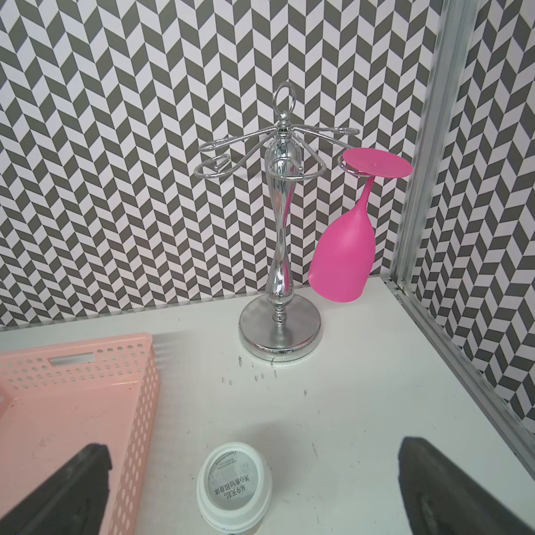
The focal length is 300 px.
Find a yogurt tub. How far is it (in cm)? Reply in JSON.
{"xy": [235, 478], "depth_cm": 30.2}
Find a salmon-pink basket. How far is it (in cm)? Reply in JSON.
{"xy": [39, 402], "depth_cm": 45.5}
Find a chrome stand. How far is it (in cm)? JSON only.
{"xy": [280, 320], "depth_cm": 51.7}
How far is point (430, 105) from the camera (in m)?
0.48
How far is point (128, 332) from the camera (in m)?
0.57
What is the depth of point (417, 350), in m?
0.48
